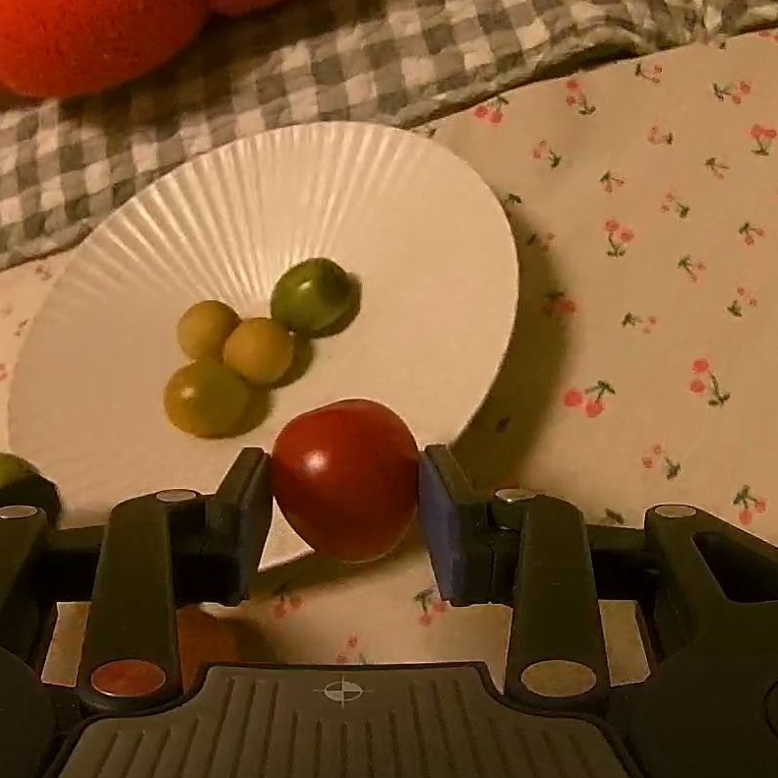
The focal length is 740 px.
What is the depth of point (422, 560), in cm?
22.6
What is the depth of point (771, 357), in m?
0.227
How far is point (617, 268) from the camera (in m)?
0.277
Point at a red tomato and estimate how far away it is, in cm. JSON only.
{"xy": [346, 457], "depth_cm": 13.1}
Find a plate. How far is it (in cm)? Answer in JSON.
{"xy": [380, 200], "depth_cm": 30.8}
